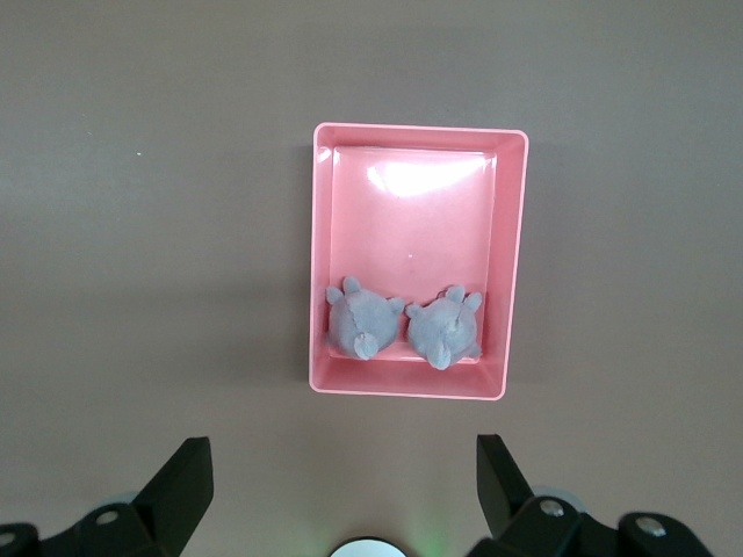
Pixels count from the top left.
**Determine which object is narrower in real life: the pink bin at (x=416, y=205) or the pale plush toy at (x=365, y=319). Format: JSON**
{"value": "pale plush toy"}

**If someone slid the pink bin at (x=416, y=205) over to the pale plush toy, would it travel up or down in the frame? Format: JSON**
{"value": "down"}

